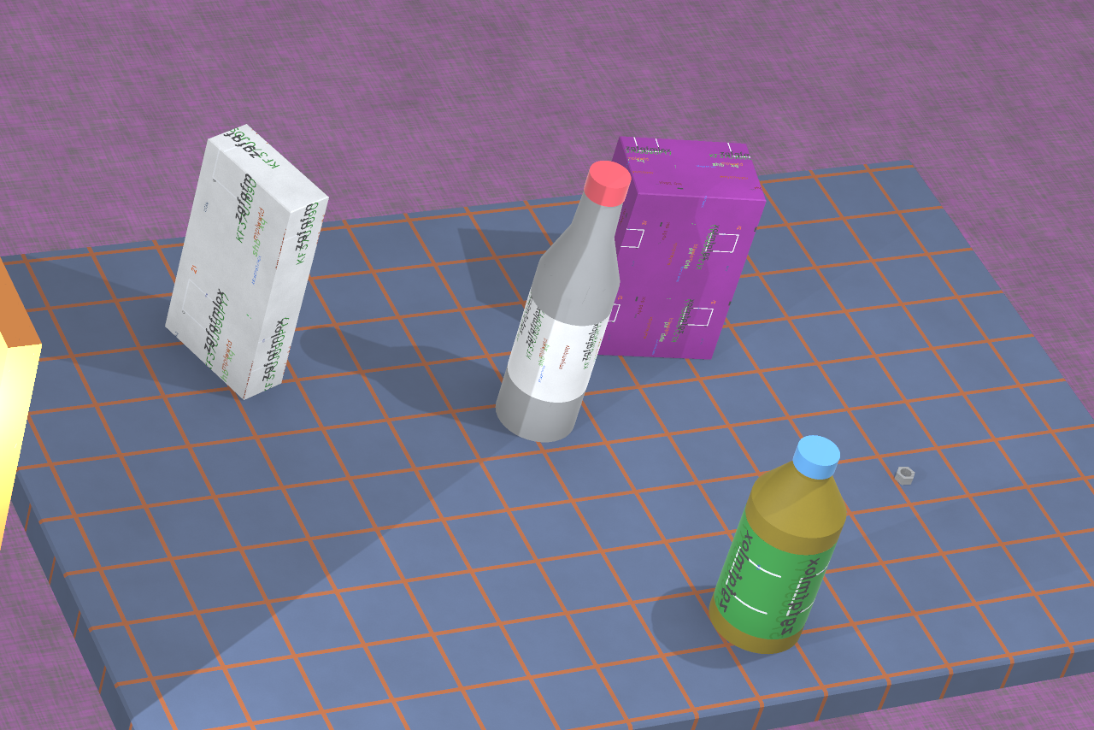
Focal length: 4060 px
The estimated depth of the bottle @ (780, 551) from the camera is 9.1 ft.
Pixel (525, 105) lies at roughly 14.1 ft from the camera.
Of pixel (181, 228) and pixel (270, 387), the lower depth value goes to pixel (270, 387).
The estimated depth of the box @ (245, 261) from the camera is 9.4 ft.
